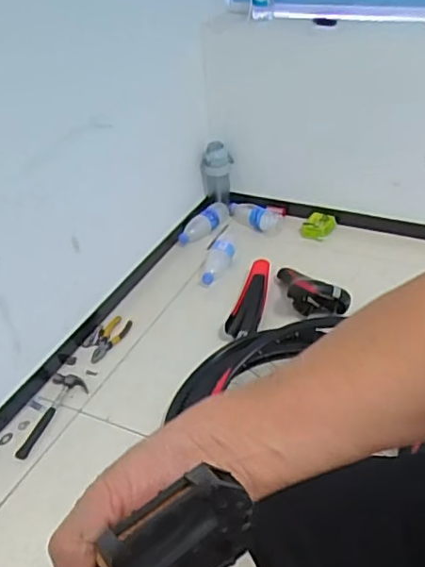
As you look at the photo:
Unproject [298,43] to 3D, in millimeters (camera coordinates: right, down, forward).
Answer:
(234, -651, 1614)

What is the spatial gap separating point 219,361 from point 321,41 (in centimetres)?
91.2

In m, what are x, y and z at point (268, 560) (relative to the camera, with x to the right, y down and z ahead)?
(0.051, 0.255, 0.538)

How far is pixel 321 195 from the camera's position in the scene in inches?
71.31

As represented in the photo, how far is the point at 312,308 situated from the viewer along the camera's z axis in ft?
4.877

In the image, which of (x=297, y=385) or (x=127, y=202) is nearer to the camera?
(x=297, y=385)

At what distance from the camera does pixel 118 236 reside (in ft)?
5.426

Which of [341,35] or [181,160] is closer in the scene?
[341,35]

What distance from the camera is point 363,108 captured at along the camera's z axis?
167.3cm

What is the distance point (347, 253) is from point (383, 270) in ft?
0.389

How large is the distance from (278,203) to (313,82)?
0.381m

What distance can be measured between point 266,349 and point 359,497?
0.865m

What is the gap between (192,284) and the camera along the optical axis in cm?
163.9

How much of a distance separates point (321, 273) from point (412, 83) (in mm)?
560

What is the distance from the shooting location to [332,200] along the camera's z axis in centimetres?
181.2

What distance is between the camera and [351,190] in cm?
177.4

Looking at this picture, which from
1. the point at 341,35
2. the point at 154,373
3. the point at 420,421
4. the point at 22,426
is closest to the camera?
the point at 420,421

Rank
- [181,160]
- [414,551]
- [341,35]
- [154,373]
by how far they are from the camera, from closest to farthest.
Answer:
[414,551], [154,373], [341,35], [181,160]

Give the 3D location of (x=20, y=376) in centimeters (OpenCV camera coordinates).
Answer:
(-43.9, 21.3, 134.6)

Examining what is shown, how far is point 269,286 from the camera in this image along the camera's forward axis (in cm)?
160.9

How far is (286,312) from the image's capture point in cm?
152.3

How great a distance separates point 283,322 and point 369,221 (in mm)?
563
